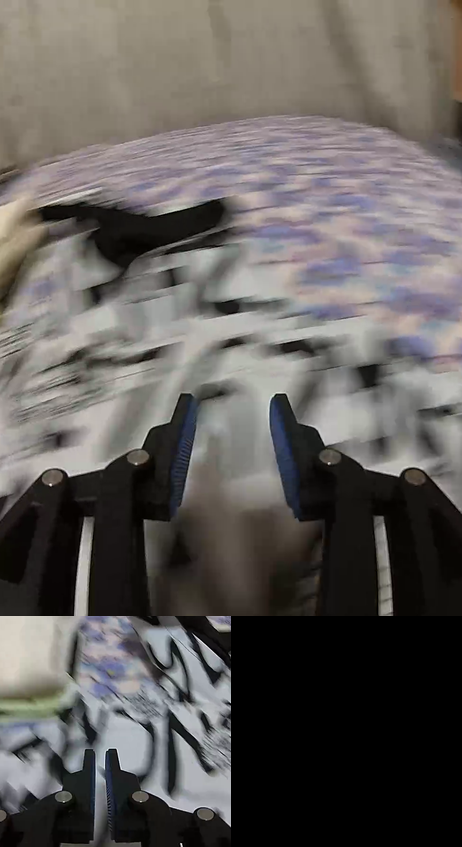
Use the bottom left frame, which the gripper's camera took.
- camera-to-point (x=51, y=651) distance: 8.5 in
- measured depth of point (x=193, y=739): 8.3 in
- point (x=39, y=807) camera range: 2.9 in
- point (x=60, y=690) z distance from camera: 9.0 in
